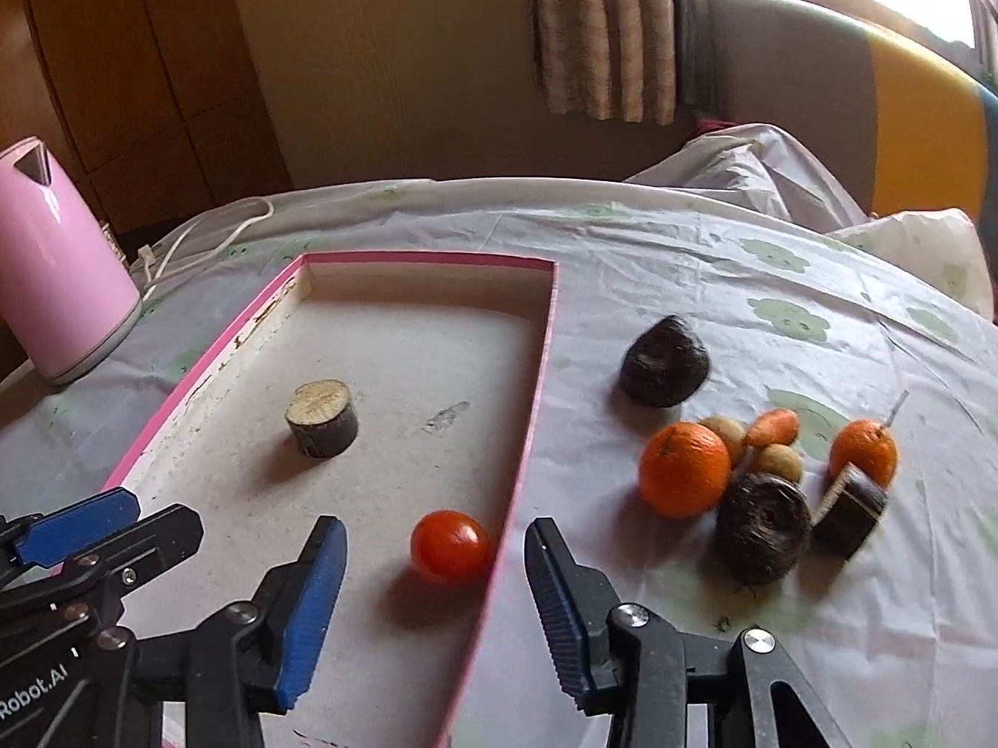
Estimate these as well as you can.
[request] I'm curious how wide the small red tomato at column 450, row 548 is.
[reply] roughly 0.030 metres
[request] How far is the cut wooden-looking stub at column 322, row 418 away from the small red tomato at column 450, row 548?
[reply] roughly 0.086 metres
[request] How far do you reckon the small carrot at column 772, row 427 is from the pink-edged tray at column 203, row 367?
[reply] roughly 0.302 metres
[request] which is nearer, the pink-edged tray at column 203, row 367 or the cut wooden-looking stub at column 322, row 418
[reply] the cut wooden-looking stub
